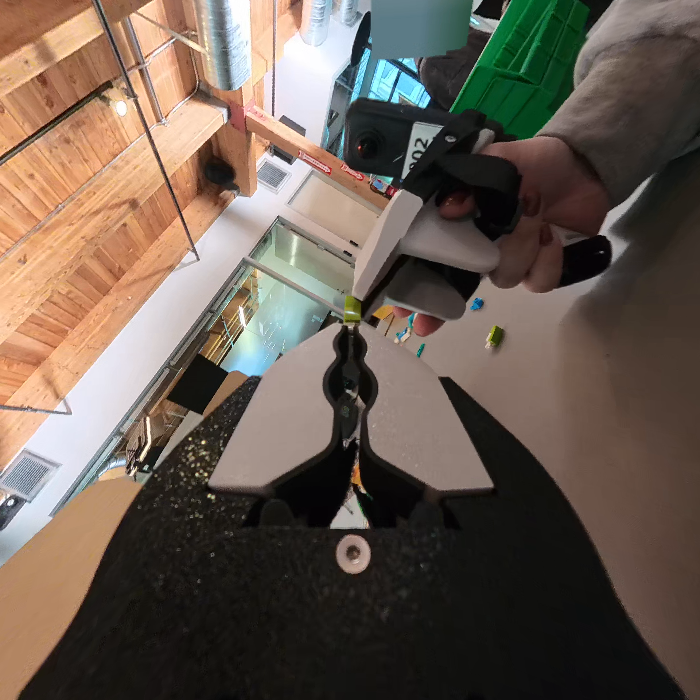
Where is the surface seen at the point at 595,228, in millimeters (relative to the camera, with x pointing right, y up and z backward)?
(144, 71, -172)

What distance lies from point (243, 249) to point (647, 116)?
481.6 cm

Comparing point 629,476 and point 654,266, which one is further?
point 654,266

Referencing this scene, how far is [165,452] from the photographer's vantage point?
343.3 cm

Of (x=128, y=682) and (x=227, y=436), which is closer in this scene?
(x=128, y=682)

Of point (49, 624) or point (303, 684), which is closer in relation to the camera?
point (303, 684)

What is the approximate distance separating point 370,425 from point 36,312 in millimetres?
4271

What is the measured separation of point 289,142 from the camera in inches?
139.60

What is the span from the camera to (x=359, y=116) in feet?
0.675

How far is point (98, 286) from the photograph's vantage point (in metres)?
3.487

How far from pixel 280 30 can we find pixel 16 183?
376.2cm

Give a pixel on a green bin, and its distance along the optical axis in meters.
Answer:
(530, 57), 0.367 meters

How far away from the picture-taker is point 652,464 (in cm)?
11.4

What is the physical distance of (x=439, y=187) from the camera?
0.473 feet

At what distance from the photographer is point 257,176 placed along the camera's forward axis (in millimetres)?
4782

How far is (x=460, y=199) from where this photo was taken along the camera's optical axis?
141 mm

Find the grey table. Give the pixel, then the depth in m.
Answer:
(606, 435), 0.135 m

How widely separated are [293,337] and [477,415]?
14.431 feet

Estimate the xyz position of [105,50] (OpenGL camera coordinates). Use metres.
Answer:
(-1.955, 2.393, -2.349)
